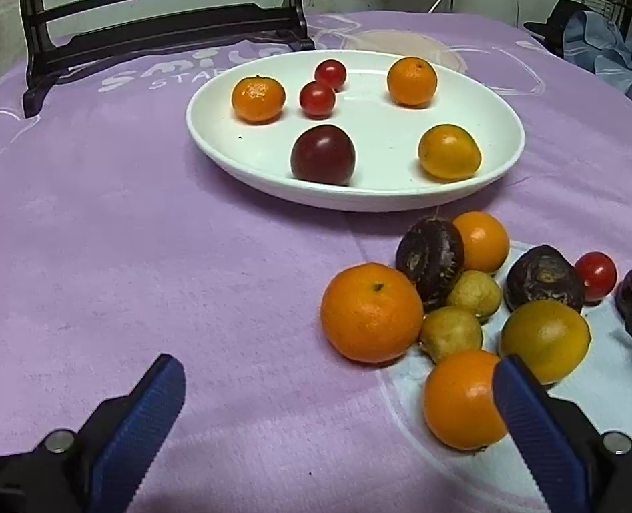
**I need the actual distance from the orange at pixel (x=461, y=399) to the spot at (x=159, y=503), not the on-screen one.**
roughly 117 mm

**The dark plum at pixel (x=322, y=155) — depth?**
roughly 225 mm

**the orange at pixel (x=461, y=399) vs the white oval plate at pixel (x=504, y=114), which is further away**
the white oval plate

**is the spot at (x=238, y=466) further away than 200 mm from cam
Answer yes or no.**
no

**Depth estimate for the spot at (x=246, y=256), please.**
roughly 216 mm

